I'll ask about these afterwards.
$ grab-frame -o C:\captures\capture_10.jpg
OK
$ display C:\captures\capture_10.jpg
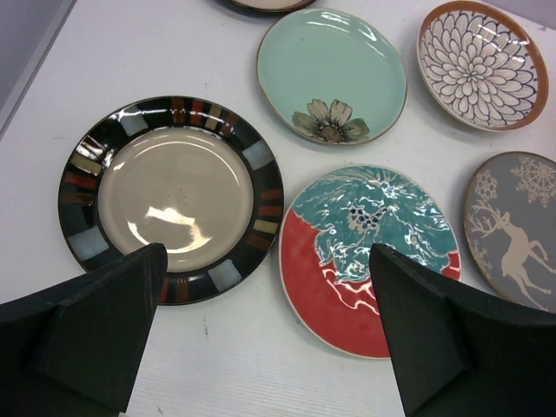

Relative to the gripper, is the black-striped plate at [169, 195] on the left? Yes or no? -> Yes
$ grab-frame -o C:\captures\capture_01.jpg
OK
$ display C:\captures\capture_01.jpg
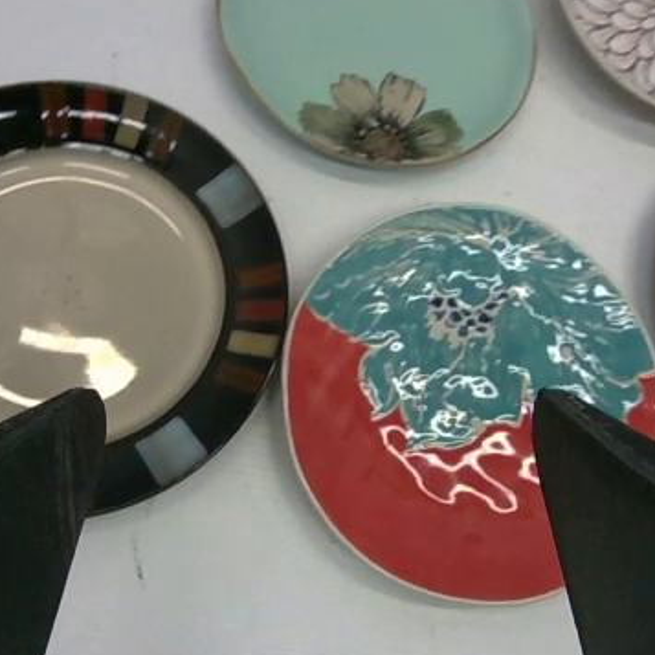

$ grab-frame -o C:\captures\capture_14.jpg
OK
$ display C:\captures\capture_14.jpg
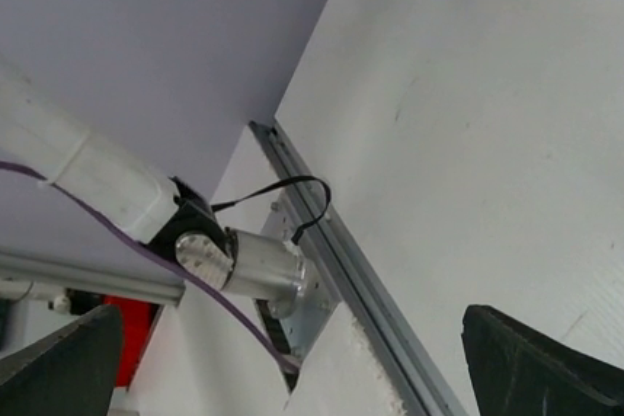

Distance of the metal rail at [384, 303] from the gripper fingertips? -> Something like 0.336 m.
